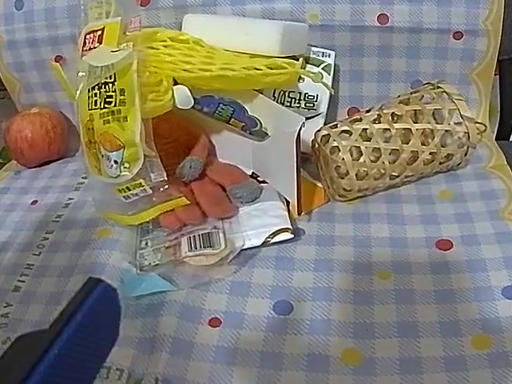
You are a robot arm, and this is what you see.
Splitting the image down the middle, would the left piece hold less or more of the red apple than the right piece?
more
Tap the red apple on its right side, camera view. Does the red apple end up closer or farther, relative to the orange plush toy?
farther
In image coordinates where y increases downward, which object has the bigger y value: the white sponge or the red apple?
the red apple
